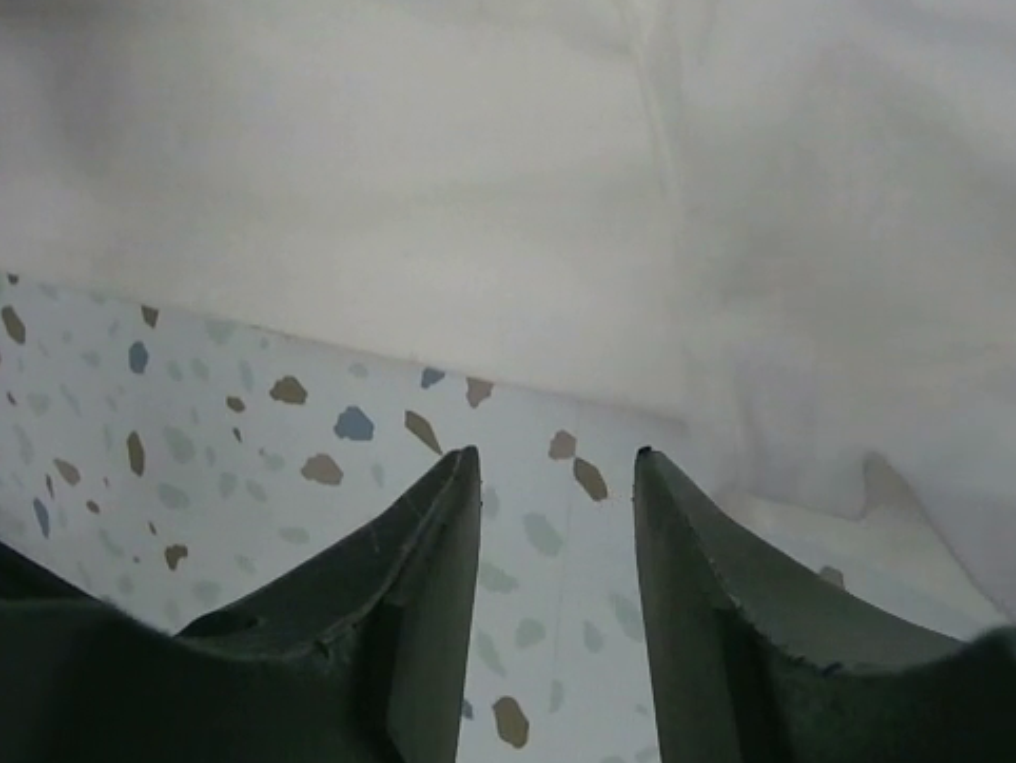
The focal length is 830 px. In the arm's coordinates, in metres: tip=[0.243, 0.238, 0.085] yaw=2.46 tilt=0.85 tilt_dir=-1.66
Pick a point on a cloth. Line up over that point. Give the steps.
Cloth: at (932, 72)
Where the gripper would land: (718, 391)
Offset right in the image ≈ 0.046 m
Offset up in the image ≈ 0.073 m
Image right, in the arm's axes = (cos(yaw), sin(yaw)) = (cos(2.46), sin(2.46)) = (-0.777, 0.630)
Image up, in the arm's axes = (-sin(yaw), cos(yaw)) = (-0.630, -0.777)
Move = offset right × image right + offset up × image up = 0.046 × (-0.777, 0.630) + 0.073 × (-0.630, -0.777) = (-0.082, -0.028) m
Target = tip + move = (0.243, 0.238) + (-0.082, -0.028) = (0.161, 0.210) m
Distance to move = √((-0.082)² + (-0.028)²) = 0.087 m
Lined up to begin with (within 0.02 m)? 0.087 ≥ 0.02, so no
